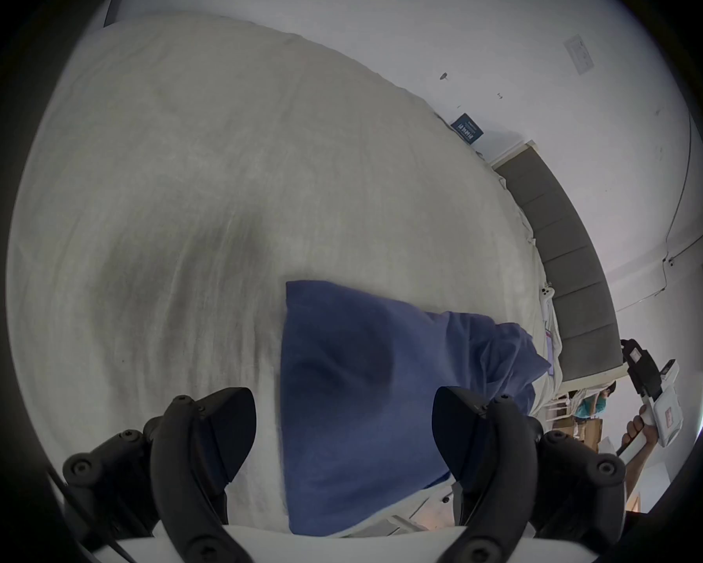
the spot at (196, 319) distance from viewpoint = 10.4 centimetres
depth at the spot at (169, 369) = 8.6 centimetres
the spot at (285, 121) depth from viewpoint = 19.5 centimetres
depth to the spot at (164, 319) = 9.3 centimetres
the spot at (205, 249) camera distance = 11.9 centimetres
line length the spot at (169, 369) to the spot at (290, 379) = 7.2 centimetres
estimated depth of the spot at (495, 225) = 49.5 centimetres
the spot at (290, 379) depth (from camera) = 12.3 centimetres
